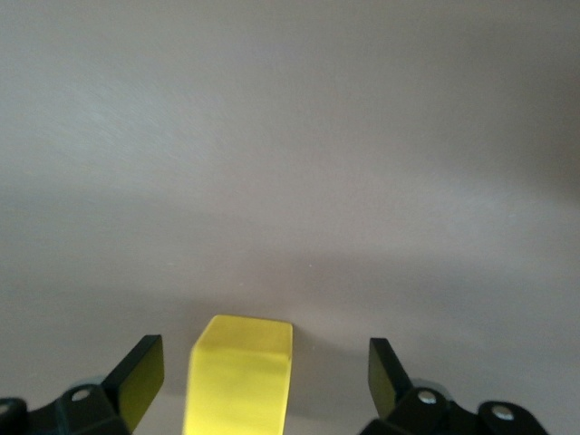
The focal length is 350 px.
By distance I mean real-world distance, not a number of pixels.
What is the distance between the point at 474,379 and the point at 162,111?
0.250 m

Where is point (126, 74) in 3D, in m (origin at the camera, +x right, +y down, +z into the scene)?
(-0.098, -0.085, 0.206)

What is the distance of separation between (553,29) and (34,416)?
300 mm

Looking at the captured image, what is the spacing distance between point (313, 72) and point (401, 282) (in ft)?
0.446

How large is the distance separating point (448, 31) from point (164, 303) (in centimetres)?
23.4

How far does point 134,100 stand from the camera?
20.7 centimetres

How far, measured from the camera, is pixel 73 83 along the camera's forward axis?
0.678 ft

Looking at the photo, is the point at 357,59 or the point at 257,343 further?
the point at 357,59

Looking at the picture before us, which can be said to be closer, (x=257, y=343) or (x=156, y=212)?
(x=257, y=343)

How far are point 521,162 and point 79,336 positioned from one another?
0.290 meters

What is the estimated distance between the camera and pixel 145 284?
0.214 m

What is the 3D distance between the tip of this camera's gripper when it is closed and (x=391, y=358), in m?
0.060

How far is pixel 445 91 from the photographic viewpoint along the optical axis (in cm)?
20.5

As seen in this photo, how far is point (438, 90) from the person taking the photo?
0.205 m

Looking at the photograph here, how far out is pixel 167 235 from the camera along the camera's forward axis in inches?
8.34

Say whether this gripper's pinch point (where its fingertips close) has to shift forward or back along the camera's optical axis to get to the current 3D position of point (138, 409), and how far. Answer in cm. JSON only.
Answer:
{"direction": "back", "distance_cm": 3.8}

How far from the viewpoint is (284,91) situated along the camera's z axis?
206 mm

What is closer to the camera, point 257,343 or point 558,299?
point 257,343

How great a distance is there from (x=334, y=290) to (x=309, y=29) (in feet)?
0.509

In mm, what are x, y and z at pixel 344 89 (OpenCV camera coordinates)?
(31, -76, 206)

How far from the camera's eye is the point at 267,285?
0.213 metres

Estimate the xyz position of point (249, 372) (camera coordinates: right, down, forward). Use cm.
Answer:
(-2.1, 7.5, 17.0)

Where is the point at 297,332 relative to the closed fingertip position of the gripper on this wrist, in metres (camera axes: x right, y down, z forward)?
(0.014, 0.010, 0.051)

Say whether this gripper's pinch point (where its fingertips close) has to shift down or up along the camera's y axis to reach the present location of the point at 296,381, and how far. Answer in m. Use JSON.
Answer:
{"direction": "down", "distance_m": 0.041}

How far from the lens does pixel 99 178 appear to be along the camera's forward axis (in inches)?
8.27
